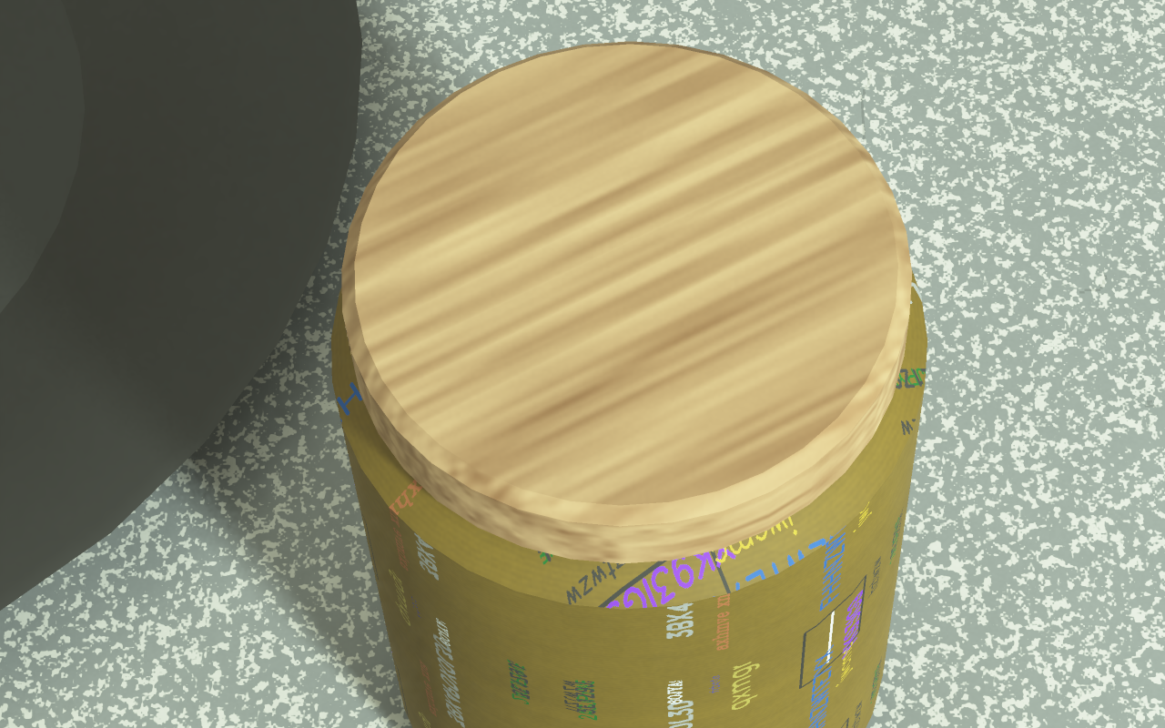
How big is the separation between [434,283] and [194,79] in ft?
0.577

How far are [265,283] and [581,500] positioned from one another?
0.527 ft

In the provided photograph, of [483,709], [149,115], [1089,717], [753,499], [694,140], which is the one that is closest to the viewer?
[753,499]

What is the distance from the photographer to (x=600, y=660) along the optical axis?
15.58 inches

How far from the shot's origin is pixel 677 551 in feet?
1.228

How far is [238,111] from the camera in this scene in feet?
1.764

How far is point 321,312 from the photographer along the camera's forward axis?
0.530 metres

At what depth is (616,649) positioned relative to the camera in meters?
0.392

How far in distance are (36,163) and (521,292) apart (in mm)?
191

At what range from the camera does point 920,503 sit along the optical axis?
50.6cm

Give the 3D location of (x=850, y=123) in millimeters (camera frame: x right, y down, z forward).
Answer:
(52, -47, 548)

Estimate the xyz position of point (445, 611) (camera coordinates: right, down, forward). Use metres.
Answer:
(-0.020, 0.035, 0.403)

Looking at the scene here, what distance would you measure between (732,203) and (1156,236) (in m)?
0.168

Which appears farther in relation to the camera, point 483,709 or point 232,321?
point 232,321

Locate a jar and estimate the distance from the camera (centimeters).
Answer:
[632,398], 37.4 centimeters

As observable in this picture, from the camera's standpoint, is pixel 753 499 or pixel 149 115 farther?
pixel 149 115

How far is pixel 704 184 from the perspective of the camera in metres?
0.391

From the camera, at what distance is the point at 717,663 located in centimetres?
40.0
